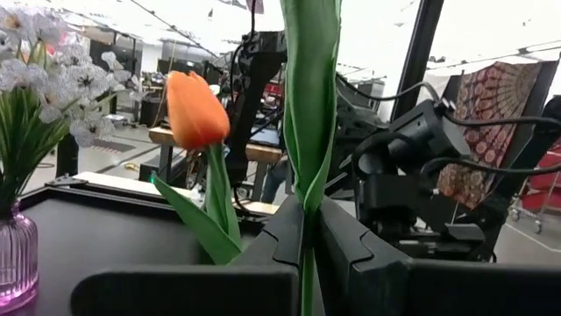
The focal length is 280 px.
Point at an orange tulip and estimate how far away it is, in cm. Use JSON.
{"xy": [199, 121], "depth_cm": 16.6}
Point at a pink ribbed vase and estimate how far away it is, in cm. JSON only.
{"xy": [18, 227], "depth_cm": 32.2}
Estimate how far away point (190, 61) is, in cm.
534.2
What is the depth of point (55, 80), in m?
0.249
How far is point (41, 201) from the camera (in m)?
0.591
